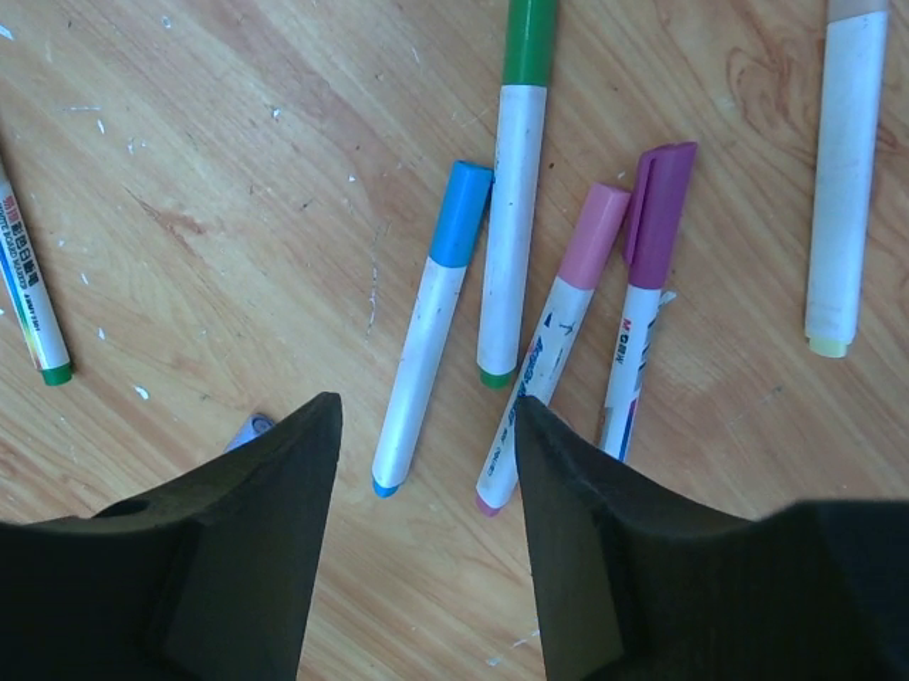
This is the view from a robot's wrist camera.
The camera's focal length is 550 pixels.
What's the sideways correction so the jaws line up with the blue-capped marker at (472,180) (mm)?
right by 13 mm
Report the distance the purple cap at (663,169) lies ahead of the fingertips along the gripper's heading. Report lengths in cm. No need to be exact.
5 cm
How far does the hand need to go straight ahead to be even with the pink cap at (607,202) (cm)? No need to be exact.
5 cm
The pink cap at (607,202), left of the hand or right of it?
right
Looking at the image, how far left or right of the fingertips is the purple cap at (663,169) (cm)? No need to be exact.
right by 7 cm
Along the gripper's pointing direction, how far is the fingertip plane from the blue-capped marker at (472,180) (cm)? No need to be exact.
6 cm
